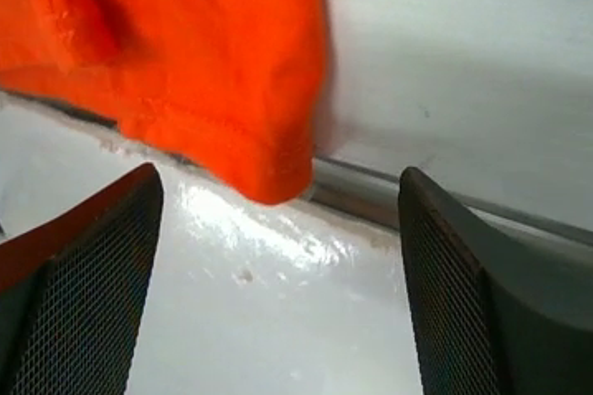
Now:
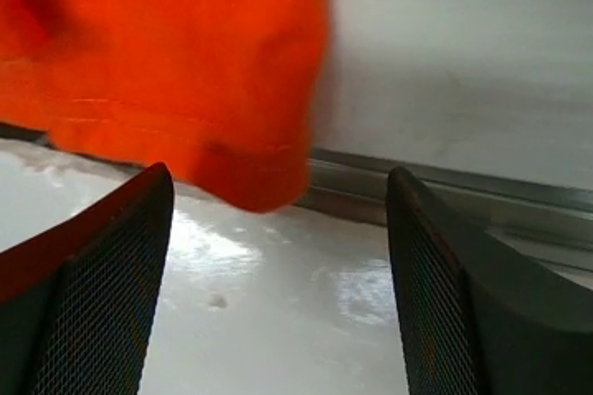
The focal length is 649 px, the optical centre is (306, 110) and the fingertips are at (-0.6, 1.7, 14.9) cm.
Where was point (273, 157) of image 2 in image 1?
[281, 160]
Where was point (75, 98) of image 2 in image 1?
[138, 97]
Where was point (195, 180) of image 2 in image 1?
[224, 173]
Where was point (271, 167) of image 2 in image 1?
[279, 169]
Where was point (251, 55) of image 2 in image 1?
[266, 76]
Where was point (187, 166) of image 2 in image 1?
[218, 160]
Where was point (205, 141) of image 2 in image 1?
[232, 141]
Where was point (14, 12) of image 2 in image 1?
[91, 30]
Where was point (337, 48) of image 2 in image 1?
[334, 76]
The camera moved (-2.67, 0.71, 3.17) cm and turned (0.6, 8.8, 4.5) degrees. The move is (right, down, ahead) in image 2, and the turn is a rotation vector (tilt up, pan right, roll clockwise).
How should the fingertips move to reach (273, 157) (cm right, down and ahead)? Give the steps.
Match in image 1: (281, 160)
Lens distortion: small
Corrected for the turn = (281, 160) rotated by (-0.6, -8.8, -4.5) degrees = (184, 174)
Parallax in x = 184 - 273 = -89 px
Pixels from centre = 184 - 306 = -122 px
Depth = (focal length · move right - pixels from centre · move ahead) / parallax = (649 · (-2.67) - (-122) · 3.17) / (-89) = (-1732.83 - (-386.74)) / (-89) = -1346.09 / (-89) = 15.1 cm
Right of the camera = (x - centre x) · depth / focal length = (273 - 306) · 15.1 / 649 = -0.8 cm
Down from the camera = (y - centre y) · depth / focal length = (157 - 110) · 15.1 / 649 = 1.1 cm
From the fingertips = (right, down, depth) - fingertips = (-0.8, 1.1, 15.1) - (-0.6, 1.7, 14.9) = (-0.2, -0.6, 0.2) cm
If I closed now, would that point be between the fingertips? maybe
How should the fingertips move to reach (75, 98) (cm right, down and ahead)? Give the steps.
Match in image 1: (138, 97)
Lens distortion: small
Corrected for the turn = (138, 97) rotated by (-0.6, -8.8, -4.5) degrees = (26, 121)
Parallax in x = 26 - 75 = -49 px
Pixels from centre = 26 - 306 = -280 px
Depth = (focal length · move right - pixels from centre · move ahead) / parallax = (649 · (-2.67) - (-280) · 3.17) / (-49) = (-1732.83 - (-887.6)) / (-49) = -845.23 / (-49) = 17.2 cm
Right of the camera = (x - centre x) · depth / focal length = (75 - 306) · 17.2 / 649 = -6.1 cm
Down from the camera = (y - centre y) · depth / focal length = (98 - 110) · 17.2 / 649 = -0.3 cm
From the fingertips = (right, down, depth) - fingertips = (-6.1, -0.3, 17.2) - (-0.6, 1.7, 14.9) = (-5.5, -2.0, 2.3) cm
If I closed now, would that point be between the fingertips? no
